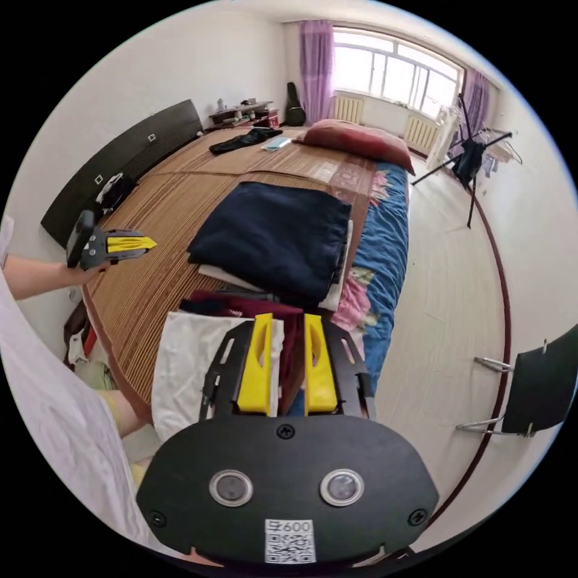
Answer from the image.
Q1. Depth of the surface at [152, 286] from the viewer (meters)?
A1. 0.481

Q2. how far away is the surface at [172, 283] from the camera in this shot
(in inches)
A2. 18.5

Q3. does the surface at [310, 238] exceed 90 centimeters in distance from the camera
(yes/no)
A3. No

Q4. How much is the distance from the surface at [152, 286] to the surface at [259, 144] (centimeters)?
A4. 112.4

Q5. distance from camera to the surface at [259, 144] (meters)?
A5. 0.890

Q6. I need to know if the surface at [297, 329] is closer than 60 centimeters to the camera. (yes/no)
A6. Yes

